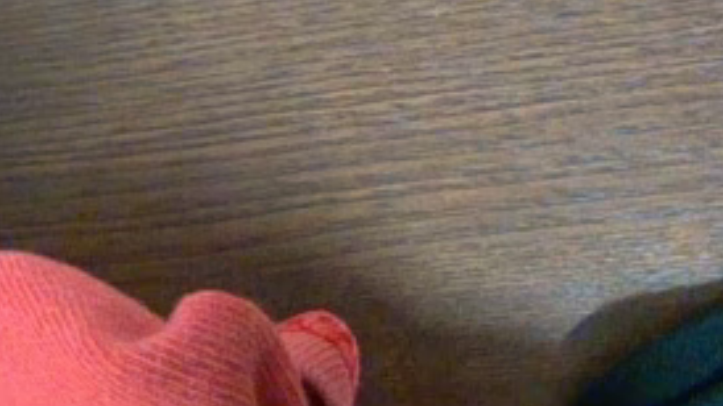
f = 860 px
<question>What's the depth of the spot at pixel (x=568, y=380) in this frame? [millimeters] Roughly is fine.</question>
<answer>222 millimetres</answer>
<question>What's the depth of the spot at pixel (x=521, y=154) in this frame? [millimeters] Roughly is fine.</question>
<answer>226 millimetres</answer>
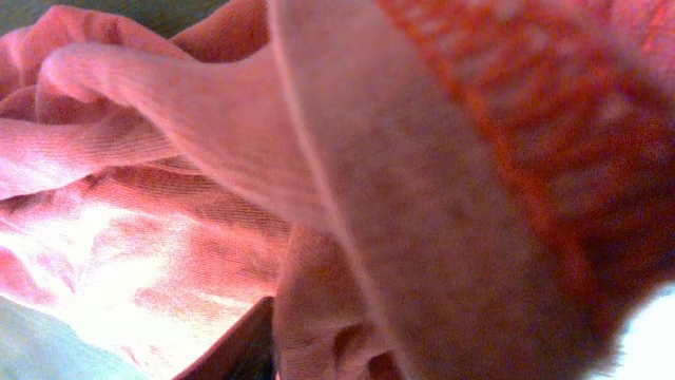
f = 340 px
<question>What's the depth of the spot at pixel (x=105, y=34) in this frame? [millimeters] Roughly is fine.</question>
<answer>115 millimetres</answer>
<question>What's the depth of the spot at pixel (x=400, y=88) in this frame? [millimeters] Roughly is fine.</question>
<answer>76 millimetres</answer>
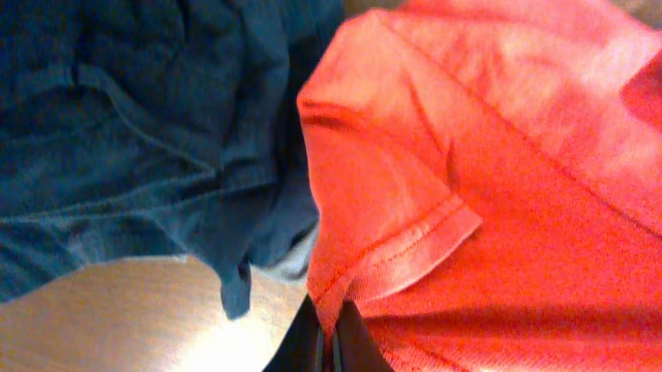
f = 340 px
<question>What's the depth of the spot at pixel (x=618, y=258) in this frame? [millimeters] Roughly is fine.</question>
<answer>155 millimetres</answer>
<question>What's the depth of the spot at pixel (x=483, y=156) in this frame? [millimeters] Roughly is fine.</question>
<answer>160 millimetres</answer>
